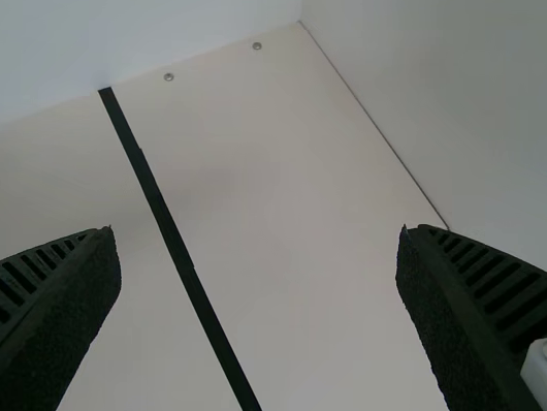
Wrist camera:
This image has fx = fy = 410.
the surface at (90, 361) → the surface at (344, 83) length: 48.5 centimetres
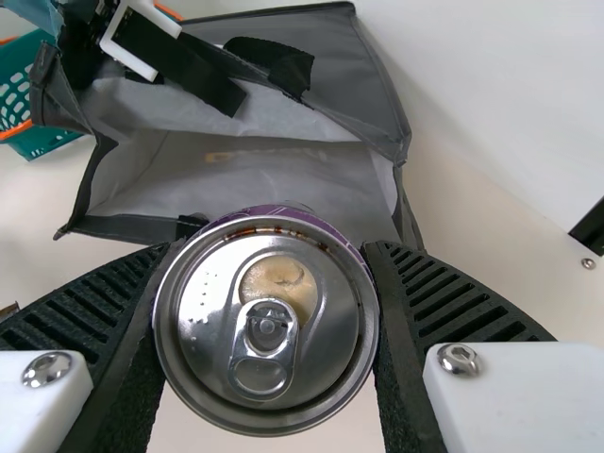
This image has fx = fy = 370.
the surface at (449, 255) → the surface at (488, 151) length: 14.5 centimetres
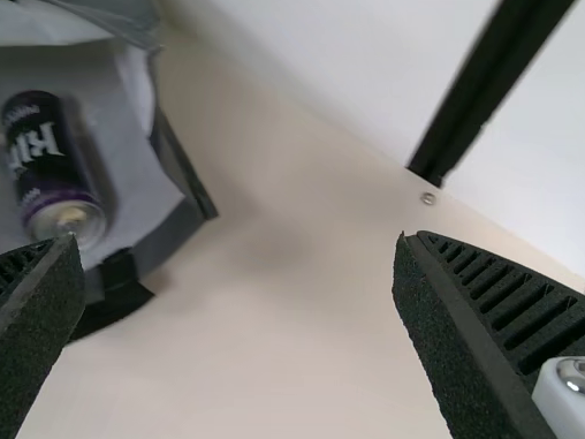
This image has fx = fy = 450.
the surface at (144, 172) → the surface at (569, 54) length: 31.7 centimetres
